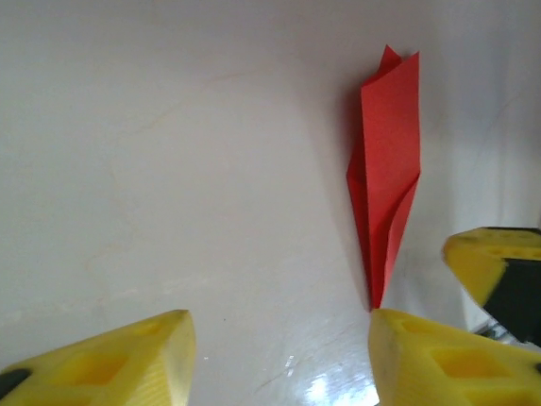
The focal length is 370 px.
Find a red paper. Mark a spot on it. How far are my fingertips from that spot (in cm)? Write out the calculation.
Where the fingertips would meet: pixel (281, 328), depth ≈ 9.4 cm
Red paper: pixel (382, 176), depth ≈ 28.2 cm
Forward = object depth − fingertip depth = 28.2 − 9.4 = 18.8 cm
Right of the fingertips ≈ 8.0 cm
Down from the fingertips ≈ -4.6 cm
Distance = √(forward² + right² + down²) = √(18.8² + 8.0² + (-4.6)²) = 20.9 cm
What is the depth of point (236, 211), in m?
0.20
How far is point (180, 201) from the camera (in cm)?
17.8
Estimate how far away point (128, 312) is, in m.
0.17
